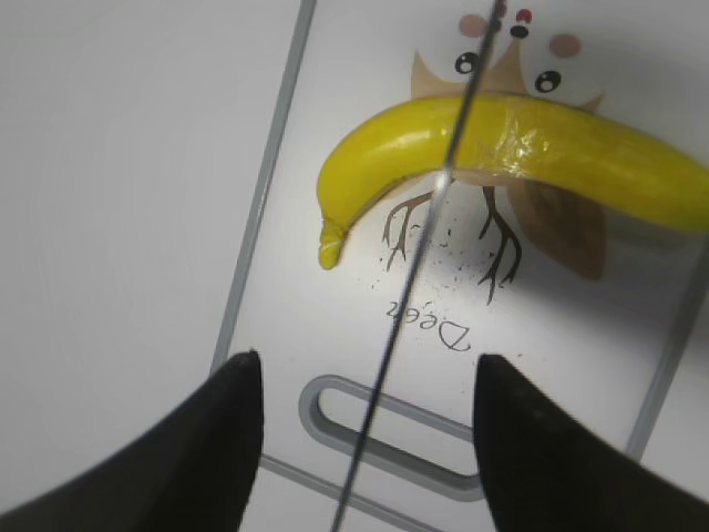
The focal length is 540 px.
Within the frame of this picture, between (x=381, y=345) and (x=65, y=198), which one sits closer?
(x=381, y=345)

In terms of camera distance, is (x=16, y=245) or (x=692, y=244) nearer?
(x=692, y=244)

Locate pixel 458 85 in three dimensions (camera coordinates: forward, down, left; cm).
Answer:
(26.6, -8.0, -4.9)

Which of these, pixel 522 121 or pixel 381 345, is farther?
pixel 381 345

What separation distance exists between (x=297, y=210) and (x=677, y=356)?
199mm

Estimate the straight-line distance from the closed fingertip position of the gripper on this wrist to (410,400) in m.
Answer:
0.18

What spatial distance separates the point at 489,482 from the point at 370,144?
0.569 ft

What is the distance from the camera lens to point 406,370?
0.29 metres

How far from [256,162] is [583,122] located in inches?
6.54

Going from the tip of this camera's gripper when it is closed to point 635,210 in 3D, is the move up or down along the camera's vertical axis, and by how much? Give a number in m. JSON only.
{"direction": "up", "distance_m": 0.049}

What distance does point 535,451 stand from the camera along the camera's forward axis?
0.08 metres

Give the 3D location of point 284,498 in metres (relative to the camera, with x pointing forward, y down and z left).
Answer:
(0.322, 0.146, 0.043)

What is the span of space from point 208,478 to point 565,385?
224mm

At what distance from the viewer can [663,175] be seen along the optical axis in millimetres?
218

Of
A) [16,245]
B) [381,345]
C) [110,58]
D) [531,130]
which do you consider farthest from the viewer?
[16,245]

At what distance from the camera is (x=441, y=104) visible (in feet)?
0.79

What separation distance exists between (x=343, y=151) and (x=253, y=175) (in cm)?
6.6

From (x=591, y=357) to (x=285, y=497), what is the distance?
7.49 inches

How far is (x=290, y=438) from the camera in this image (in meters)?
0.31

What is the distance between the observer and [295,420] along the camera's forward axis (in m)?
0.31

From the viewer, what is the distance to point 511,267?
26.9 cm

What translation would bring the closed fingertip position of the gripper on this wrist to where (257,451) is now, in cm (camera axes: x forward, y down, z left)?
(-0.4, 1.1, 2.4)

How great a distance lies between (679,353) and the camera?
0.834 ft

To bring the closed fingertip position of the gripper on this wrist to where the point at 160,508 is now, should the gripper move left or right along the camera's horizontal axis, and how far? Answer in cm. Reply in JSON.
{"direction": "left", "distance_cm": 2.6}

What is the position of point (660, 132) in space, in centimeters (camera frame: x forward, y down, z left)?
(24.6, -5.2, -13.6)

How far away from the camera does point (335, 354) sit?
29.9cm

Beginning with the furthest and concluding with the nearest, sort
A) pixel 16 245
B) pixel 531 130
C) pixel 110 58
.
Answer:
pixel 16 245
pixel 110 58
pixel 531 130
